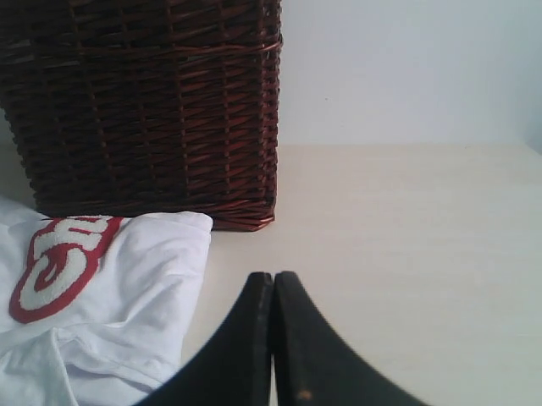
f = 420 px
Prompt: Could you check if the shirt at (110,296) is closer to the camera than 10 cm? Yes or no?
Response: no

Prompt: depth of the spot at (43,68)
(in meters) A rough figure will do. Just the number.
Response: 0.39

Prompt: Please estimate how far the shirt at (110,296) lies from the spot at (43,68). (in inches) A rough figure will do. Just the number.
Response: 9

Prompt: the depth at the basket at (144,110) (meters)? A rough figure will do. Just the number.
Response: 0.41

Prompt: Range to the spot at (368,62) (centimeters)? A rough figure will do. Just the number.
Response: 60

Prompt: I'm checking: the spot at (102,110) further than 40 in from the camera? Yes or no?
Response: no

